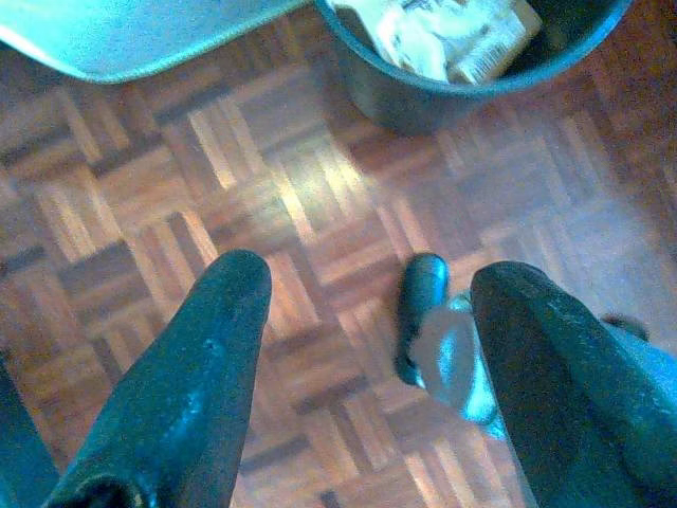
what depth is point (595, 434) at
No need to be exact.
0.06m
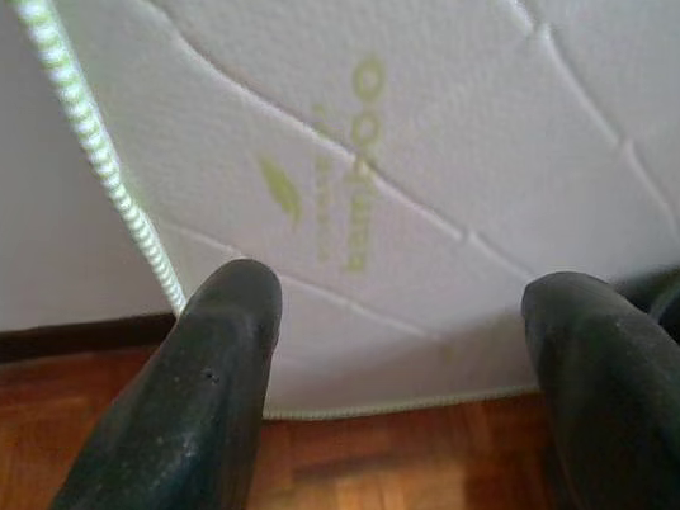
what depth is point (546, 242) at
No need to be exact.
0.39m
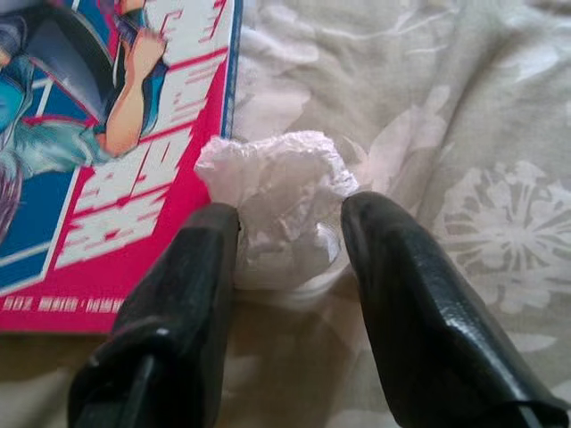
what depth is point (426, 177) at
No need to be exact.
0.12m
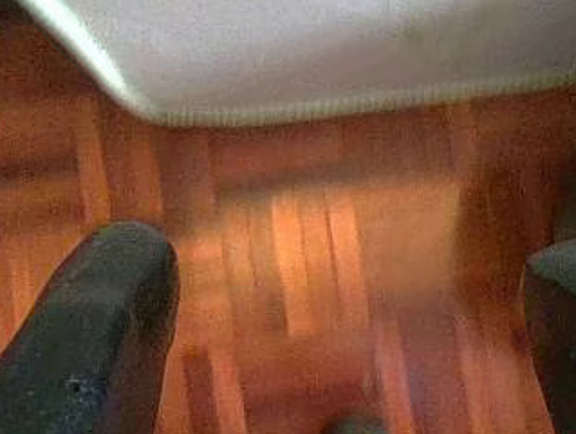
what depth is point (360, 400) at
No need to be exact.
0.64m
